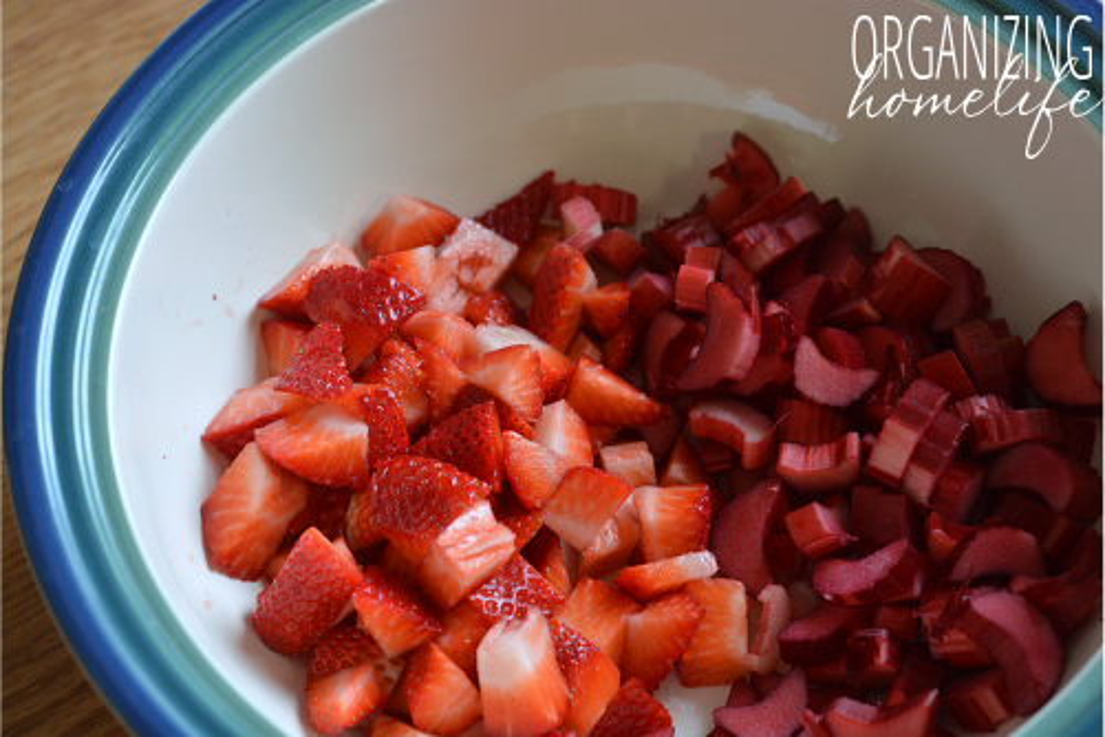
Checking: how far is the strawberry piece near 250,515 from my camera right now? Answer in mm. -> 210 mm
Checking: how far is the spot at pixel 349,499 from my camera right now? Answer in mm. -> 221 mm
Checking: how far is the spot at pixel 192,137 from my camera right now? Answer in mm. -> 215 mm
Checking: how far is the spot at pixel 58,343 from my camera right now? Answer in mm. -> 198 mm
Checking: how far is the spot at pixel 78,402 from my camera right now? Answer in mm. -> 195 mm
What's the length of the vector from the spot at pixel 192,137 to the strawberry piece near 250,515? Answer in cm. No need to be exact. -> 7 cm
